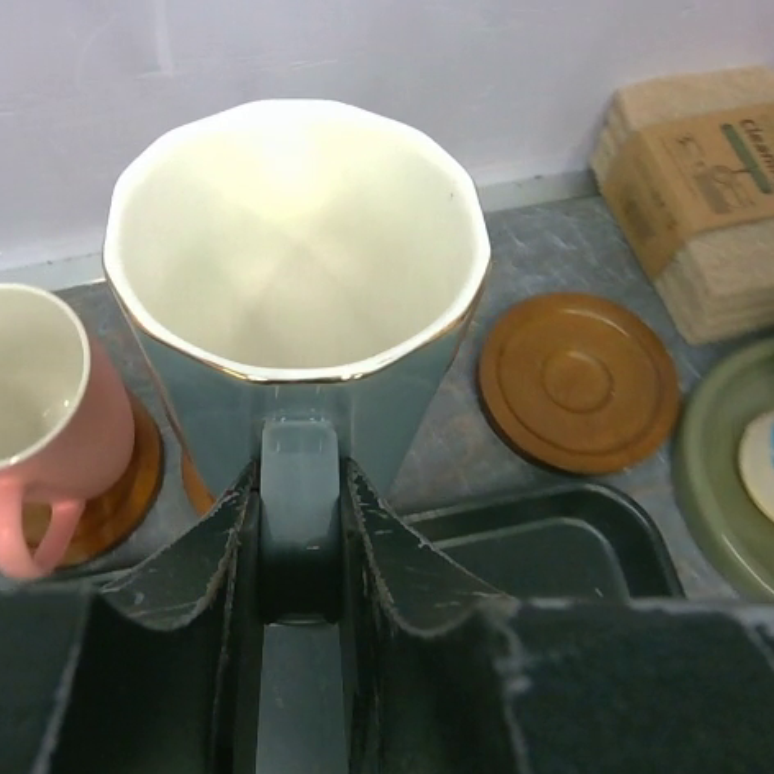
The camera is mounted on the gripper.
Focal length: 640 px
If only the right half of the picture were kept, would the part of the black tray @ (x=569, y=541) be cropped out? no
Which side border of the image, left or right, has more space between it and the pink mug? right
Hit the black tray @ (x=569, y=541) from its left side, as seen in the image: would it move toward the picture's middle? no
